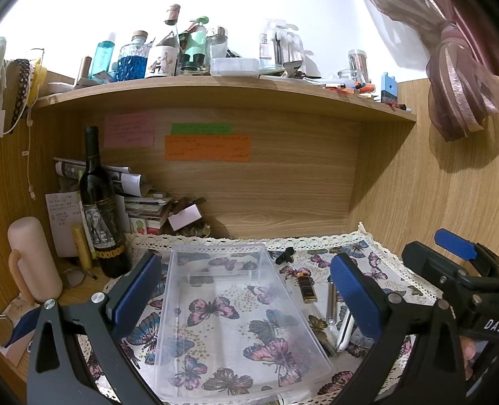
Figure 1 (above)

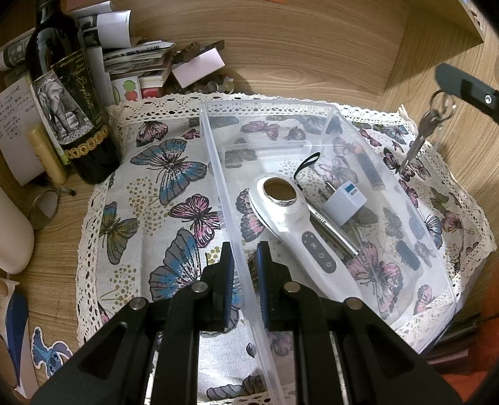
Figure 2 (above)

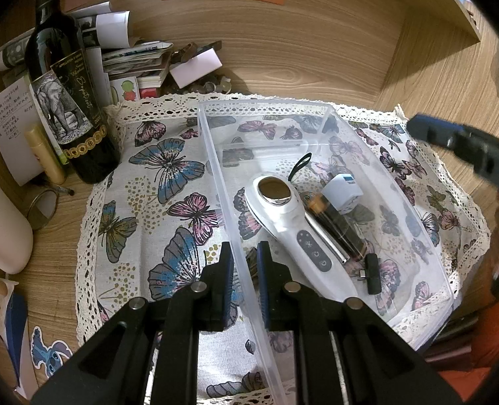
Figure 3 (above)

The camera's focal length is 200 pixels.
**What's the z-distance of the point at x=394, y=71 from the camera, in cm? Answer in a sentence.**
Along the camera's viewing axis, the point at x=394, y=71 is 32.8 centimetres out.

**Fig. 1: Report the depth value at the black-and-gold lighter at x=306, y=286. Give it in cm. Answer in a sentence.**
The depth of the black-and-gold lighter at x=306, y=286 is 34.2 centimetres.

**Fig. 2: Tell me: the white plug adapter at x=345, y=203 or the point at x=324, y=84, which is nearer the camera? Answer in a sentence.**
Looking at the white plug adapter at x=345, y=203 and the point at x=324, y=84, what sits nearer the lens is the white plug adapter at x=345, y=203.

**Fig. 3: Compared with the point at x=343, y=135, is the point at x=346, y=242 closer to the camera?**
Yes.

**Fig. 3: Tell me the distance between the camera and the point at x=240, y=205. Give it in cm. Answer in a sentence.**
The camera is separated from the point at x=240, y=205 by 20.2 centimetres.

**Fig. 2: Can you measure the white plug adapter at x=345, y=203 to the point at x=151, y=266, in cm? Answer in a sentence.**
Taking depth into account, the white plug adapter at x=345, y=203 and the point at x=151, y=266 are 18.6 centimetres apart.

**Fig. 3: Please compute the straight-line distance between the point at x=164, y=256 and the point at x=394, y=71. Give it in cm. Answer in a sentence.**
In the real scene, the point at x=164, y=256 and the point at x=394, y=71 are separated by 59.6 centimetres, point to point.

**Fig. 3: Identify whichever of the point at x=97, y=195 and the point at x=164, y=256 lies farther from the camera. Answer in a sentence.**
Between the point at x=97, y=195 and the point at x=164, y=256, the greater distance from the camera belongs to the point at x=97, y=195.

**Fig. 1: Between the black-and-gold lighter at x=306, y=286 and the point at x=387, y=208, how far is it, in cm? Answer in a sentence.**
Taking depth into account, the point at x=387, y=208 and the black-and-gold lighter at x=306, y=286 are 27.1 centimetres apart.

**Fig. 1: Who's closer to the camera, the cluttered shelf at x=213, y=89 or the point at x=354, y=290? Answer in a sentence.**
Between the cluttered shelf at x=213, y=89 and the point at x=354, y=290, the lens is nearest to the point at x=354, y=290.

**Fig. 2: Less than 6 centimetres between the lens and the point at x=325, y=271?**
No.

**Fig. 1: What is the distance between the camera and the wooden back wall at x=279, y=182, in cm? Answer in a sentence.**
The depth at the wooden back wall at x=279, y=182 is 51.6 centimetres.

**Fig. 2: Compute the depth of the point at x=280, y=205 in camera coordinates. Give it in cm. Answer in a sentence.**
The z-distance from the camera to the point at x=280, y=205 is 16.1 centimetres.

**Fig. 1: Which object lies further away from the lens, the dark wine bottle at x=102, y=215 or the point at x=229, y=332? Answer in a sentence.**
Out of the dark wine bottle at x=102, y=215 and the point at x=229, y=332, the one further from the camera is the dark wine bottle at x=102, y=215.

